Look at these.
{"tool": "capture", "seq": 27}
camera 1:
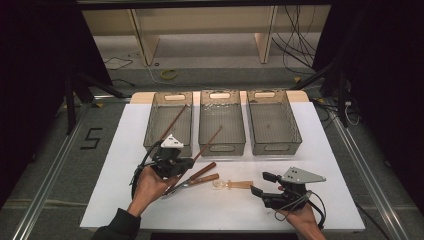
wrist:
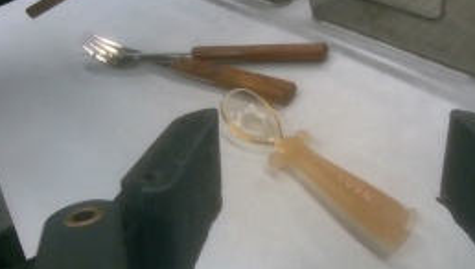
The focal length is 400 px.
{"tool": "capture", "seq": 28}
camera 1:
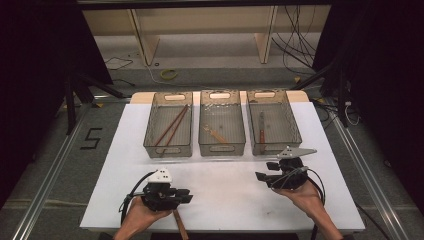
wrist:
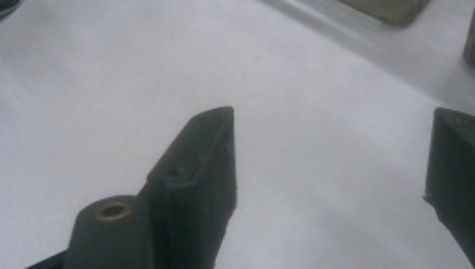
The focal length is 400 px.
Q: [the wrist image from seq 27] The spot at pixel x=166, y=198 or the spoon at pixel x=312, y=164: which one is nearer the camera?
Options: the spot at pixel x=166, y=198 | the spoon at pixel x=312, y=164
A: the spot at pixel x=166, y=198
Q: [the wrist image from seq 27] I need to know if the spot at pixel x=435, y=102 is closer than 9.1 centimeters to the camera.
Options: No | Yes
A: No
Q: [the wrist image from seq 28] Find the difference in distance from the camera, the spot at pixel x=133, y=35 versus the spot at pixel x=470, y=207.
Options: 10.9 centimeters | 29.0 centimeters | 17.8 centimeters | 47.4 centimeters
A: 17.8 centimeters
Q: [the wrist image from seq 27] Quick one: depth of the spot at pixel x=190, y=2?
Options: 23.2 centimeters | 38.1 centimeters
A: 38.1 centimeters
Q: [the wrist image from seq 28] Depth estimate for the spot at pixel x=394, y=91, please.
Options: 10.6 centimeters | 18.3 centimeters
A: 18.3 centimeters
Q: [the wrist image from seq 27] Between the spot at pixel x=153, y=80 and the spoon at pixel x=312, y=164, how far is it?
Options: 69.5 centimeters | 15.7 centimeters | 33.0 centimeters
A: 15.7 centimeters
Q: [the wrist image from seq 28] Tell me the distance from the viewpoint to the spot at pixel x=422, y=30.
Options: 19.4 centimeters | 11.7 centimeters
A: 19.4 centimeters
